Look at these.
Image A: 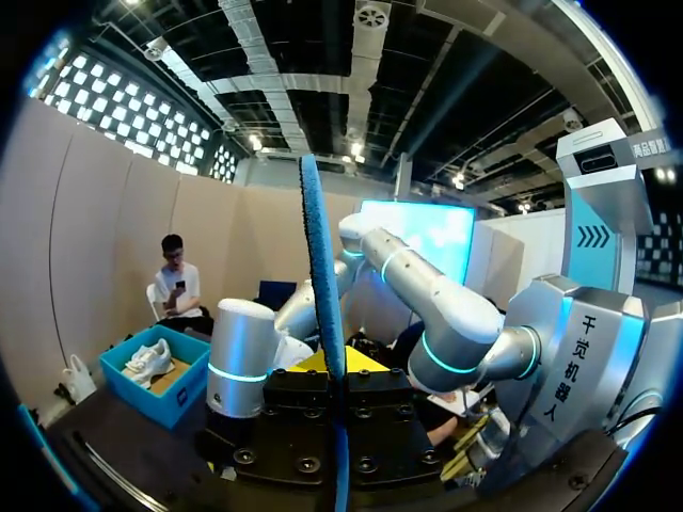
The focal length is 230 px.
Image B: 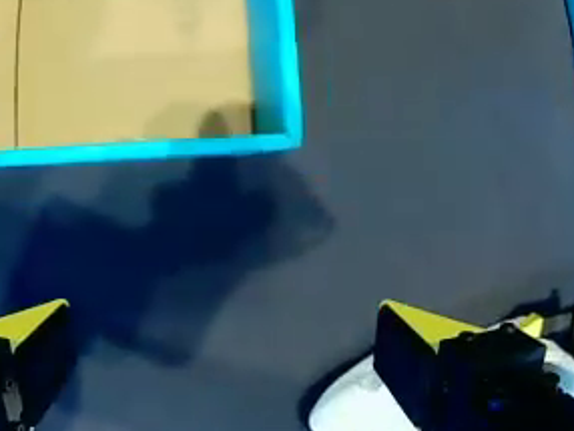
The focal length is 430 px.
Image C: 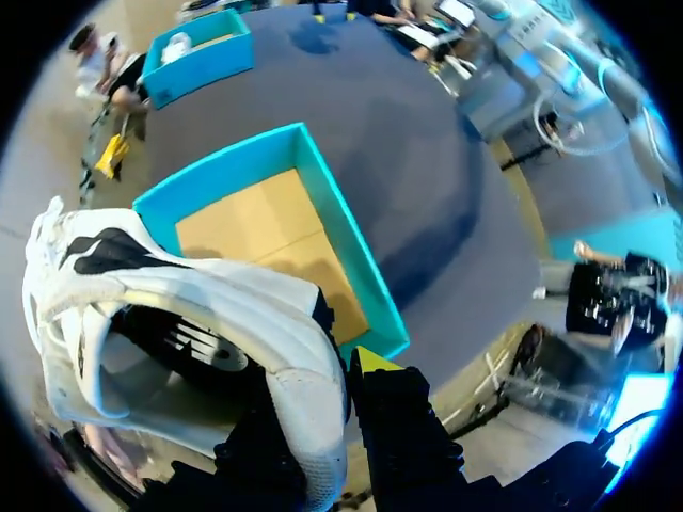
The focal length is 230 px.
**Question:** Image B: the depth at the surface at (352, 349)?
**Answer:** about 0.41 m

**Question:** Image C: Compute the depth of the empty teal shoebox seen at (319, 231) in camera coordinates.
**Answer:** about 0.42 m

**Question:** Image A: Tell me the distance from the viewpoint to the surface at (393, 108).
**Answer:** about 4.10 m

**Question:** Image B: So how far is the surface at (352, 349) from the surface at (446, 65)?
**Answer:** about 0.29 m

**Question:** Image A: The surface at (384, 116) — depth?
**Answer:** about 4.52 m

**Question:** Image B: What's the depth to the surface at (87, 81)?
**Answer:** about 0.32 m

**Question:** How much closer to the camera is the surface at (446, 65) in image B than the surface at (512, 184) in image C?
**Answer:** 1.27 m

